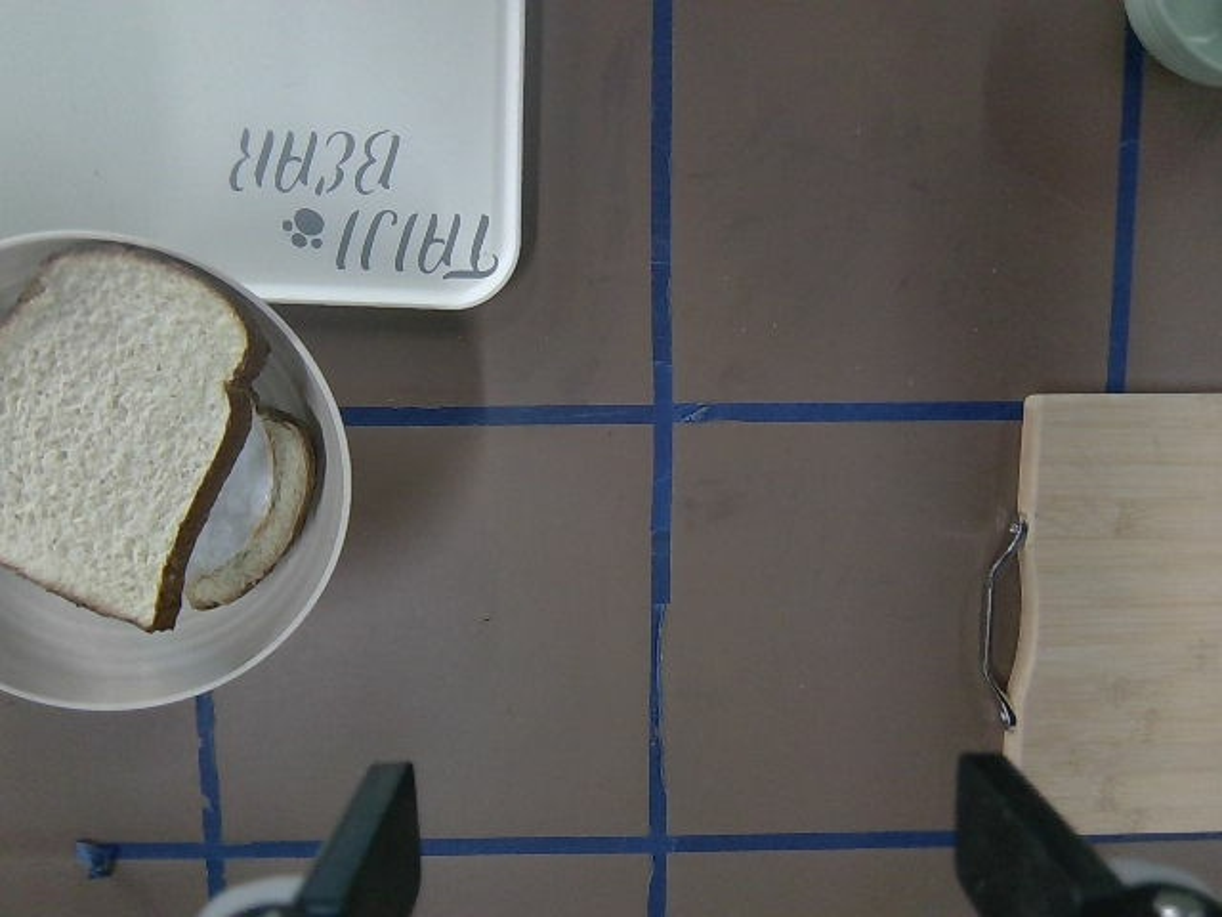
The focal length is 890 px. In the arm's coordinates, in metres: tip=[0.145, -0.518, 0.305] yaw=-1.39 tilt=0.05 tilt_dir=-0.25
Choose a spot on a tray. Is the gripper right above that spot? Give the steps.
Tray: pixel (325, 151)
Spot straight below the gripper: (627, 531)
Gap right in the picture ≈ -0.146 m
Gap up in the picture ≈ 0.193 m
Picture right, in the arm's axes = (cos(yaw), sin(yaw)) = (cos(-1.39), sin(-1.39)) = (0.180, -0.984)
Picture up, in the arm's axes = (-sin(yaw), cos(yaw)) = (0.984, 0.180)
Move = gap right × picture right + gap up × picture up = -0.146 × (0.180, -0.984) + 0.193 × (0.984, 0.180) = (0.164, 0.178) m
New position = tip + move = (0.145, -0.518) + (0.164, 0.178) = (0.309, -0.340) m
Length of the move = √(0.164² + 0.178²) = 0.242 m
Lined up (within 0.02 m)? 0.242 ≥ 0.02, so no
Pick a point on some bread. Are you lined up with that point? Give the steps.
Bread: pixel (134, 354)
Spot straight below the gripper: (627, 531)
Gap right in the picture ≈ -0.188 m
Gap up in the picture ≈ 0.089 m
Picture right, in the arm's axes = (cos(yaw), sin(yaw)) = (cos(-1.39), sin(-1.39)) = (0.180, -0.984)
Picture up, in the arm's axes = (-sin(yaw), cos(yaw)) = (0.984, 0.180)
Move = gap right × picture right + gap up × picture up = -0.188 × (0.180, -0.984) + 0.089 × (0.984, 0.180) = (0.054, 0.201) m
New position = tip + move = (0.145, -0.518) + (0.054, 0.201) = (0.199, -0.317) m
Length of the move = √(0.054² + 0.201²) = 0.208 m
Lined up (within 0.02 m)? 0.208 ≥ 0.02, so no
